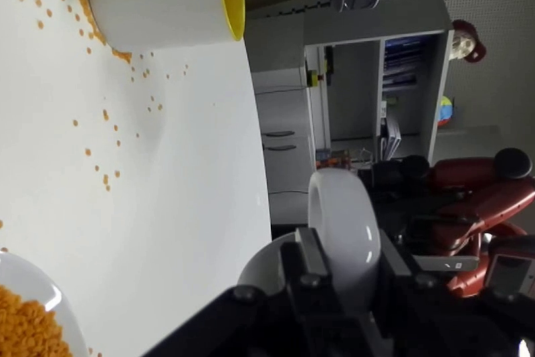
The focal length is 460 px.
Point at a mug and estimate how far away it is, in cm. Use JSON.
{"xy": [166, 5], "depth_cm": 31.0}
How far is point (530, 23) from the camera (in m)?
2.48
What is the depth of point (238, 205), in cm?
71.7
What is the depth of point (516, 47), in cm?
258.2
